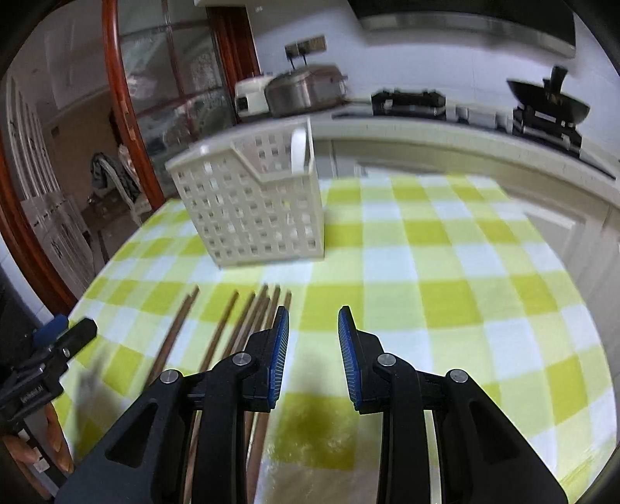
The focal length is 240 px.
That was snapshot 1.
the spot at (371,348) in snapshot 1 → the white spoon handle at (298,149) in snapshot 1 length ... 224 mm
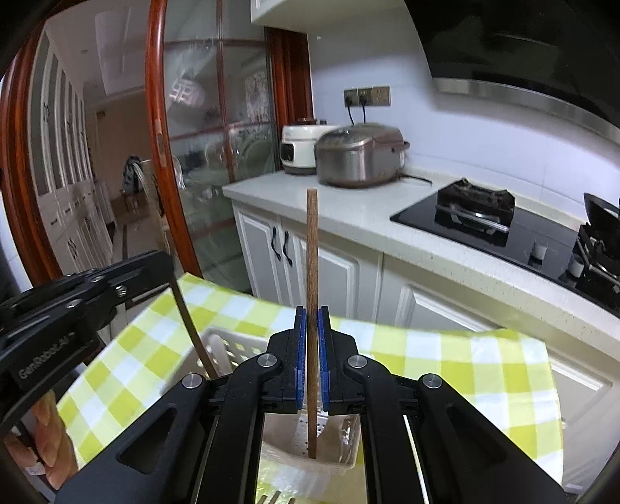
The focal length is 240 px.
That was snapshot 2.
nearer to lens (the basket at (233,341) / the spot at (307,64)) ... The basket at (233,341)
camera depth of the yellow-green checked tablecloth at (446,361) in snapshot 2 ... 298 mm
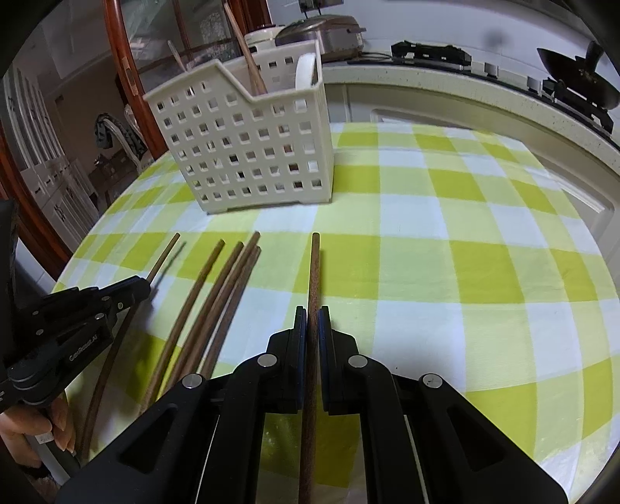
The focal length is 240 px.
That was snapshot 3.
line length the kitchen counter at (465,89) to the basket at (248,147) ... 398 mm
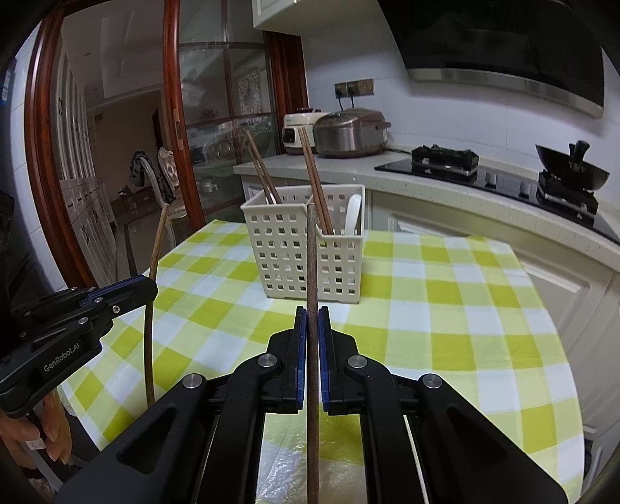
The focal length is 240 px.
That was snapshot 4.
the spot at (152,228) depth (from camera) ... 3152 mm
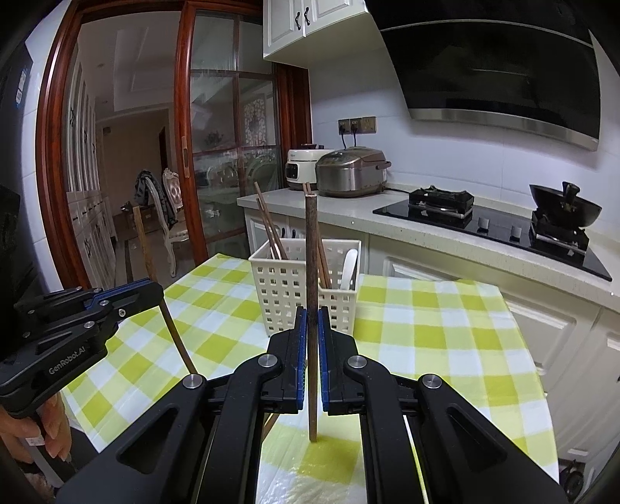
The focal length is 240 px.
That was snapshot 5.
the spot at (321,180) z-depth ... 1023 mm
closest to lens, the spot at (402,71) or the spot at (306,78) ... The spot at (402,71)
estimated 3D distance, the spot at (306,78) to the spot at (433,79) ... 941 mm
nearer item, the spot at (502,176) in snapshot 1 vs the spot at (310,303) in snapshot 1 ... The spot at (310,303) in snapshot 1
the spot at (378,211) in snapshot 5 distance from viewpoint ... 718 mm
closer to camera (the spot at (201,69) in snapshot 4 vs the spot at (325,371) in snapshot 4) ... The spot at (325,371) in snapshot 4
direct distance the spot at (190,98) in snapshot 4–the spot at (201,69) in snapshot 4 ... 194 mm
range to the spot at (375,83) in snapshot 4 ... 975 mm
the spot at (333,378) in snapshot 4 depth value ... 71 mm
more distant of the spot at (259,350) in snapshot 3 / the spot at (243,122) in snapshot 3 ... The spot at (243,122) in snapshot 3
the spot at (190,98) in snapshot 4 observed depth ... 940 mm
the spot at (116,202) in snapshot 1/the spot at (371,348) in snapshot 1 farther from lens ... The spot at (116,202) in snapshot 1
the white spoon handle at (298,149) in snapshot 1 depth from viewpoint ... 246 mm
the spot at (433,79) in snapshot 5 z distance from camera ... 673 mm
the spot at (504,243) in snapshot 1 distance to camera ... 239 mm
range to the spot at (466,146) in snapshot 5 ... 837 mm
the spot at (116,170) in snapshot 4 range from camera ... 3548 mm
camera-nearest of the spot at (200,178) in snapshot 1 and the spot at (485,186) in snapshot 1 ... The spot at (200,178) in snapshot 1
